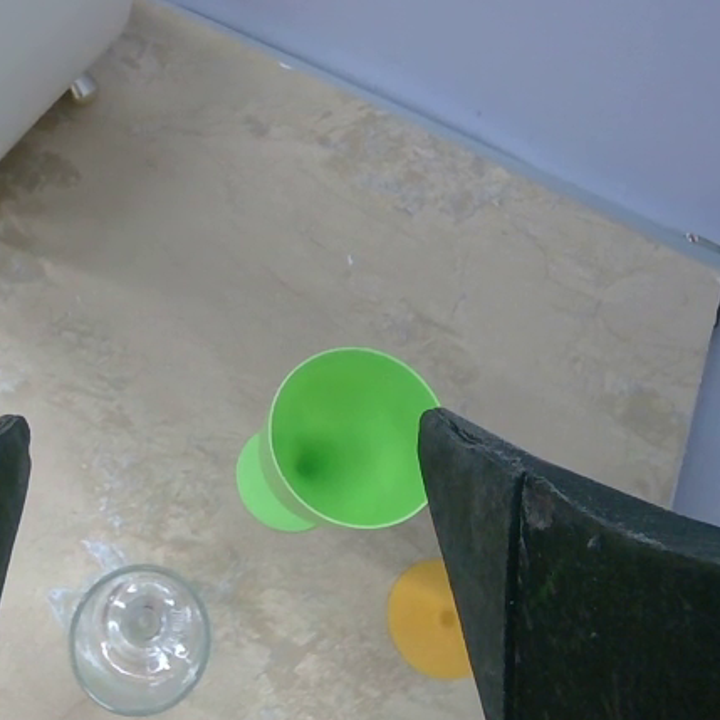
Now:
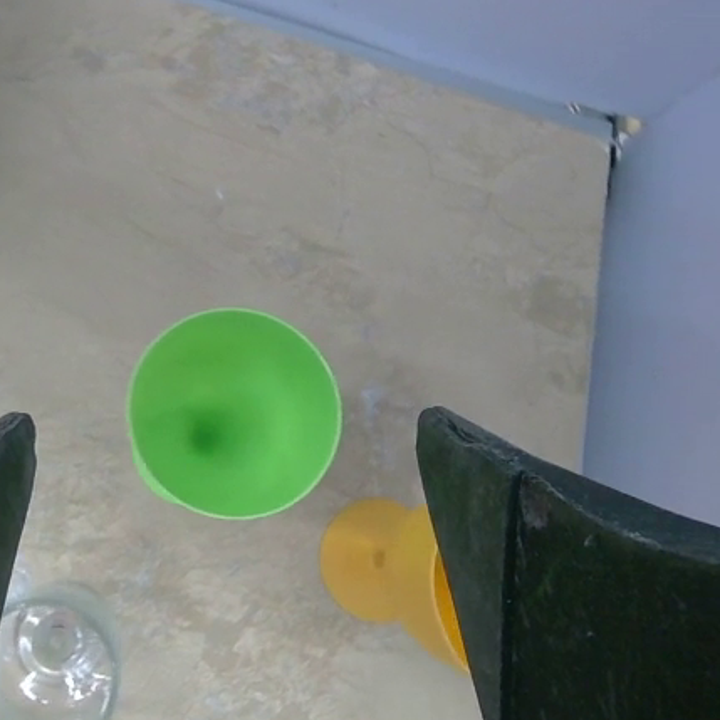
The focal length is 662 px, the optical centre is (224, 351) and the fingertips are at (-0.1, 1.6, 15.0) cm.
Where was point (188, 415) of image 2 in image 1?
[300, 442]
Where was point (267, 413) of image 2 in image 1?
[374, 451]
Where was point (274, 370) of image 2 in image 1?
[389, 413]
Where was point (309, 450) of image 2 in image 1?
[407, 489]
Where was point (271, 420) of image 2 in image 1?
[376, 457]
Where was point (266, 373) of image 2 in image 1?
[381, 415]
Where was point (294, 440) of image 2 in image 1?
[395, 478]
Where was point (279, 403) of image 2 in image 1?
[388, 444]
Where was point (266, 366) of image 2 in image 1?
[383, 407]
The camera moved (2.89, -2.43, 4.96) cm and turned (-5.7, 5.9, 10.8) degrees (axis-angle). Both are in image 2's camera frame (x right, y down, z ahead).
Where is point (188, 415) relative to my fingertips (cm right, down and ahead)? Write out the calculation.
Match in image 1: (300, 442)
Lens distortion: small
Without the rotation = (300, 442) rotated by (5.7, -5.9, -10.8) degrees = (241, 366)
Parallax in x = 241 - 188 = 53 px
Pixels from centre = 241 - 224 = 17 px
Depth = (focal length · move right - pixels from centre · move ahead) / parallax = (662 · 2.89 - 17 · 4.96) / 53 = (1913.18 - 84.32) / 53 = 1828.86 / 53 = 34.5 cm
Right of the camera = (x - centre x) · depth / focal length = (188 - 224) · 34.5 / 662 = -1.9 cm
Down from the camera = (y - centre y) · depth / focal length = (415 - 351) · 34.5 / 662 = 3.3 cm
From the fingertips = (right, down, depth) - fingertips = (-1.9, 3.3, 34.5) - (-0.1, 1.6, 15.0) = (-1.8, 1.7, 19.5) cm
Is that point where the fingertips would close? no
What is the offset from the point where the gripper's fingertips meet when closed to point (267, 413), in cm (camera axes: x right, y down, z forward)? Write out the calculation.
Match in image 1: (374, 451)
Lens distortion: small
Without the rotation = (374, 451) rotated by (5.7, -5.9, -10.8) degrees = (313, 361)
Parallax in y = 361 - 413 = -52 px
Pixels from centre = 361 - 351 = 10 px
Depth = (focal length · move down - pixels from centre · move ahead) / parallax = (662 · (-2.43) - 10 · 4.96) / (-52) = (-1608.66 - 49.6) / (-52) = -1658.26 / (-52) = 31.9 cm
Right of the camera = (x - centre x) · depth / focal length = (267 - 224) · 31.9 / 662 = 2.1 cm
Down from the camera = (y - centre y) · depth / focal length = (413 - 351) · 31.9 / 662 = 3.0 cm
From the fingertips = (right, down, depth) - fingertips = (2.1, 3.0, 31.9) - (-0.1, 1.6, 15.0) = (2.2, 1.4, 16.9) cm
Is that point where the fingertips would close? no
